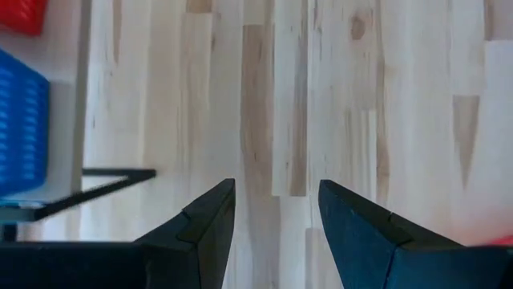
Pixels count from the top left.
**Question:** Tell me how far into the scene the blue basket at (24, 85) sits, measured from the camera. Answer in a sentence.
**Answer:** From the viewpoint of this photo, the blue basket at (24, 85) is 18.9 cm away.

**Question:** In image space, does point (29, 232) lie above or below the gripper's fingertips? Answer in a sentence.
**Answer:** In the shot, point (29, 232) is below the gripper's fingertips.

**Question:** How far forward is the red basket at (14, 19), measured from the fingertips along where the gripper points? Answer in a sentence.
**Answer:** Along the tool axis, the red basket at (14, 19) sits beyond the tool tip by 11.7 cm.

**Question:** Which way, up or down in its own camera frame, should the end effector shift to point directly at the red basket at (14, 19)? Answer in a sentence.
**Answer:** Seen from the hand camera, aiming at the red basket at (14, 19) calls for a shift up.

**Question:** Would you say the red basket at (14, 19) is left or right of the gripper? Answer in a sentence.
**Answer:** The red basket at (14, 19) lies to the gripper's left.

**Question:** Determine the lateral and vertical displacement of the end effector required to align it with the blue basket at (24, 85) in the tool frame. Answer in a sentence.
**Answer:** To aim the arm at the blue basket at (24, 85), jog it 18.3 cm left and 3.3 cm up.

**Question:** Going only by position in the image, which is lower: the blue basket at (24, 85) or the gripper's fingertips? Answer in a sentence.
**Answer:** The gripper's fingertips are lower in the image.

